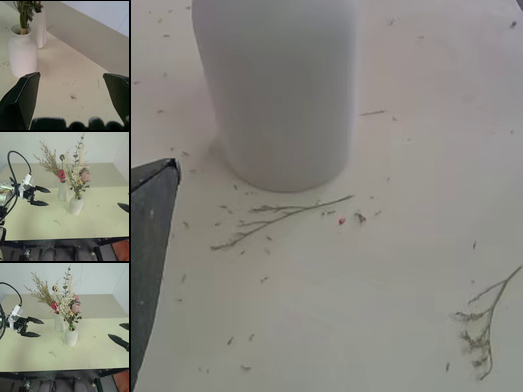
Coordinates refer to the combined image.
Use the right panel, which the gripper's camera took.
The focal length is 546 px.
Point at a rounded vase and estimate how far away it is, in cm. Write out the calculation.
Position in the image: (276, 54)
Edges: (196, 38), (355, 38)
Span in pixels = 355 − 196 = 159 px
Real span ≈ 7.2 cm
Depth = focal length × real span ÷ span in pixels = 546 × 7.2 ÷ 159 = 24.7 cm
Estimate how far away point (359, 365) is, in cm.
23.0
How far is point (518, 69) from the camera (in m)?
0.35
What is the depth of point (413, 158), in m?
0.30
